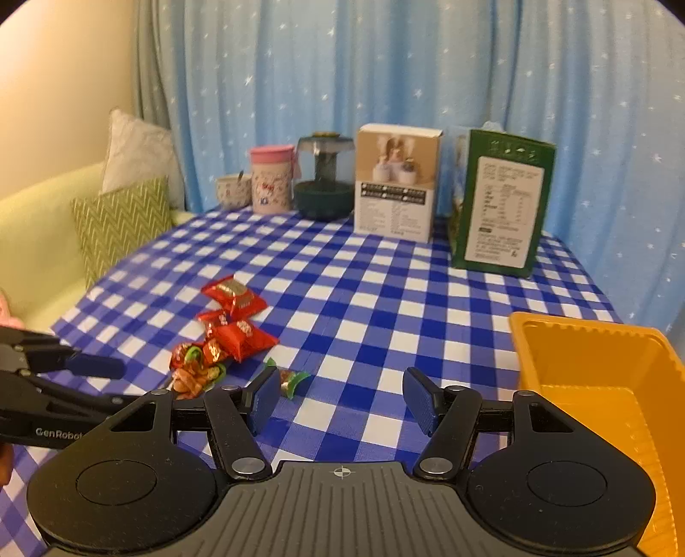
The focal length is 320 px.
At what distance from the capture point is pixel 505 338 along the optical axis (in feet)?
1.042

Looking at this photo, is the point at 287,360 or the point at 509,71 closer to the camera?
the point at 287,360

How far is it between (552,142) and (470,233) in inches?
13.94

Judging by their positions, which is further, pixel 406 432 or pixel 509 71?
pixel 509 71

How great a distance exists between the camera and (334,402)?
0.257 m

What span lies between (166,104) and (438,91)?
1269 mm

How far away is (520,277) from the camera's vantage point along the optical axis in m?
0.423

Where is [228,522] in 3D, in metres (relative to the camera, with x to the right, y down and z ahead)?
(-0.018, 0.037, 0.040)

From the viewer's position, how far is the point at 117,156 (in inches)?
37.18

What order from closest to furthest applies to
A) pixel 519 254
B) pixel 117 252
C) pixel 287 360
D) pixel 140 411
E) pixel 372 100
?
pixel 140 411 < pixel 287 360 < pixel 519 254 < pixel 372 100 < pixel 117 252

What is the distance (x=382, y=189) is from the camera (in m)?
0.501

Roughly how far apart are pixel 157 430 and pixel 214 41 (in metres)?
1.313

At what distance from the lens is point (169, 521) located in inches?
1.47

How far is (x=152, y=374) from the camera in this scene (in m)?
0.271

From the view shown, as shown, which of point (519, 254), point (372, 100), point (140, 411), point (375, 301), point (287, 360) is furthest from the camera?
point (372, 100)

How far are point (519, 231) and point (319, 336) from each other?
1.006 feet

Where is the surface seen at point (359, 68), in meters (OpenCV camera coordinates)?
(0.045, -0.571, 0.656)

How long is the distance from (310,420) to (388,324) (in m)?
0.142

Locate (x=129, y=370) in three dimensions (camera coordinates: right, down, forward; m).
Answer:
(-0.217, 0.076, 0.272)

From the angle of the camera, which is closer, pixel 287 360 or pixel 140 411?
pixel 140 411

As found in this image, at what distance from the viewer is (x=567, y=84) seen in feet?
1.461

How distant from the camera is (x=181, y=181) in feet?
3.955

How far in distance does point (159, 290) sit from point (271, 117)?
73.9 cm
